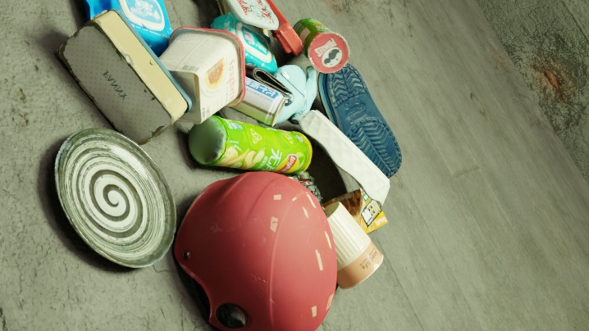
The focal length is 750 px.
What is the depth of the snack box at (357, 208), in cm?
129.5
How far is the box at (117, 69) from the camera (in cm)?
96.6
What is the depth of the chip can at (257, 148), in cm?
111.7
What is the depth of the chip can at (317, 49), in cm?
138.4
